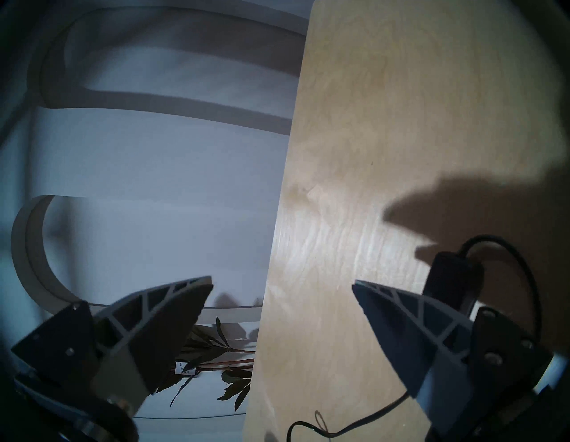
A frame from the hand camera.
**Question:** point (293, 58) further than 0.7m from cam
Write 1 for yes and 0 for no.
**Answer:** 1

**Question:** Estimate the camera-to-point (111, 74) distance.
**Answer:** Maybe 1.13m.

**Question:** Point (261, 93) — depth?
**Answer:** Close to 1.43m.

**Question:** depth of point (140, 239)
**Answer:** Roughly 1.35m.

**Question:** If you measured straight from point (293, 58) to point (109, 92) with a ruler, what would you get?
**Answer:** Looks like 1.27m.

